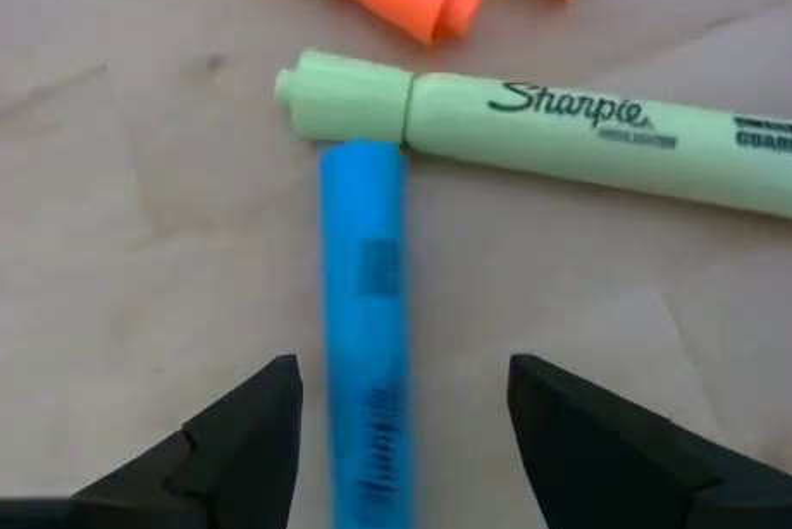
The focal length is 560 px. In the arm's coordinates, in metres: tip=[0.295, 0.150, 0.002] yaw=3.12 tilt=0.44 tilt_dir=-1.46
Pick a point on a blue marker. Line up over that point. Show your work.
Blue marker: pixel (362, 307)
Going straight down, the gripper lands at: (400, 376)
Offset right in the image ~ -0.007 m
Offset up in the image ~ 0.014 m
Image right, in the arm's axes = (cos(yaw), sin(yaw)) = (cos(3.12), sin(3.12)) = (-1.000, 0.022)
Image up, in the arm's axes = (-sin(yaw), cos(yaw)) = (-0.022, -1.000)
Move = offset right * image right + offset up * image up = -0.007 * (-1.000, 0.022) + 0.014 * (-0.022, -1.000) = (0.007, -0.014) m
Target = tip + move = (0.295, 0.150) + (0.007, -0.014) = (0.302, 0.136) m
Distance to move = sqrt(0.007**2 + (-0.014)**2) = 0.016 m
Lined up to begin with (within 0.02 m)? 0.016 < 0.02, so yes
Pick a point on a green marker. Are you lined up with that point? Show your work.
Green marker: pixel (586, 131)
Going straight down, the gripper lands at: (400, 376)
Offset right in the image ~ 0.037 m
Offset up in the image ~ 0.048 m
Image right, in the arm's axes = (cos(yaw), sin(yaw)) = (cos(3.12), sin(3.12)) = (-1.000, 0.022)
Image up, in the arm's axes = (-sin(yaw), cos(yaw)) = (-0.022, -1.000)
Move = offset right * image right + offset up * image up = 0.037 * (-1.000, 0.022) + 0.048 * (-0.022, -1.000) = (-0.038, -0.047) m
Target = tip + move = (0.295, 0.150) + (-0.038, -0.047) = (0.257, 0.103) m
Distance to move = sqrt((-0.038)**2 + (-0.047)**2) = 0.060 m
Lined up (within 0.02 m)? 0.060 >= 0.02, so no
